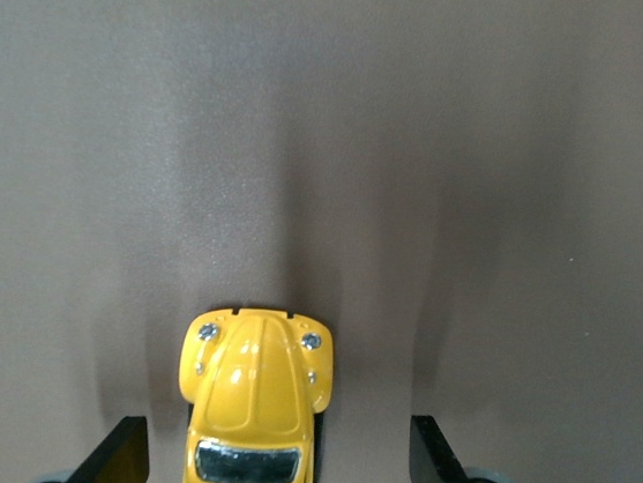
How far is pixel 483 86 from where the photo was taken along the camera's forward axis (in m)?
0.14

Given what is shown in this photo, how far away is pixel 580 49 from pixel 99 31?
14.6 cm

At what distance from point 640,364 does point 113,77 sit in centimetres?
20.0

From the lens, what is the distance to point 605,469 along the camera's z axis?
16.5 cm

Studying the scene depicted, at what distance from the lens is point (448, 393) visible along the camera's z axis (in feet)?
0.52

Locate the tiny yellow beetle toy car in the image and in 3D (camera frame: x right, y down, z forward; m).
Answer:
(253, 418), at (-0.020, 0.051, 0.126)

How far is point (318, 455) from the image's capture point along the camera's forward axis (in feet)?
0.53

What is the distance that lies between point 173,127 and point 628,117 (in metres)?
0.14

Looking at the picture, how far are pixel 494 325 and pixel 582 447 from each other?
6.0 cm

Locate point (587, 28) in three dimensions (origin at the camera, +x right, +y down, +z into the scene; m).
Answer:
(0.080, -0.064, 0.139)

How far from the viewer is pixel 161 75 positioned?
0.14m

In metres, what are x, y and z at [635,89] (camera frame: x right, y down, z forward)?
(0.098, -0.047, 0.143)

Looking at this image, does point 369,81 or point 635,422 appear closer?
point 369,81

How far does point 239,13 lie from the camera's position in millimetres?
134

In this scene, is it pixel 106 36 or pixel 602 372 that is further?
pixel 602 372

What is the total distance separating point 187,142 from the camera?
0.14m

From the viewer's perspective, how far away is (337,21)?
0.445 ft
